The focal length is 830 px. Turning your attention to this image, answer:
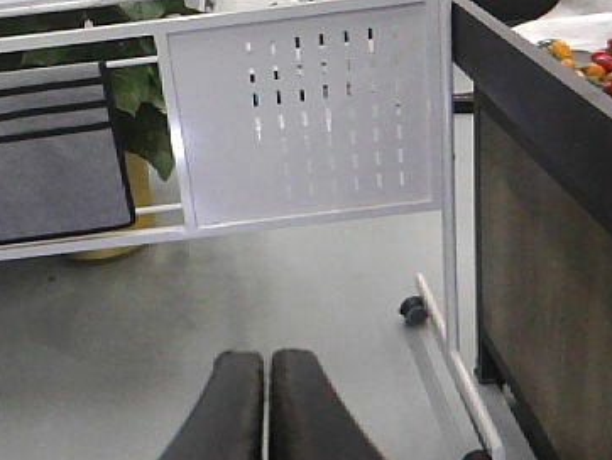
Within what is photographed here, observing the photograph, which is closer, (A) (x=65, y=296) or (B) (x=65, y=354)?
(B) (x=65, y=354)

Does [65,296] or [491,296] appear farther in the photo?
[65,296]

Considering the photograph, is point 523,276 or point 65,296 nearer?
point 523,276

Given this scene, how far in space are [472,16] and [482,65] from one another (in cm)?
7.5

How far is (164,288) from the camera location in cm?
211.2

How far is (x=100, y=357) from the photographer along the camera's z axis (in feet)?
6.08

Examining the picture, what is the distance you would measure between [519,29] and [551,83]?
0.42 m

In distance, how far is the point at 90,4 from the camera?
127.6cm

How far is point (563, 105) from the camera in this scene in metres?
0.93

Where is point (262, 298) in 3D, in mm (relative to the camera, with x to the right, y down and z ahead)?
(-104, 166, 2024)

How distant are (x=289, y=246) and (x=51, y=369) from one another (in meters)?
0.72

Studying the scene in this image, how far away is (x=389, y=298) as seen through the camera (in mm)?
1970

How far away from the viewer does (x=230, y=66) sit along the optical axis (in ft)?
4.41

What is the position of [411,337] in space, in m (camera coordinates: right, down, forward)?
(0.223, 0.229, 1.815)

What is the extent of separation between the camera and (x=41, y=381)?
1789mm

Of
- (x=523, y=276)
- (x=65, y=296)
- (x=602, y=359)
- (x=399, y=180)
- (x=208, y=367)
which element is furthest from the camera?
(x=65, y=296)

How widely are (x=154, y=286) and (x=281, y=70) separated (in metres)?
0.94

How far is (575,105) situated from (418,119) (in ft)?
1.70

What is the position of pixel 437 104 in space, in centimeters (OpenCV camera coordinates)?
(21.3, -20.6, 138.6)

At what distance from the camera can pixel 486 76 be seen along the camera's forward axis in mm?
1194

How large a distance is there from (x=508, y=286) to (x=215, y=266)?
39.03 inches

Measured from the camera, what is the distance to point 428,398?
5.328 feet

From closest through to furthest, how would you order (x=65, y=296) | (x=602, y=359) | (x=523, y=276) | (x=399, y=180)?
(x=602, y=359)
(x=523, y=276)
(x=399, y=180)
(x=65, y=296)
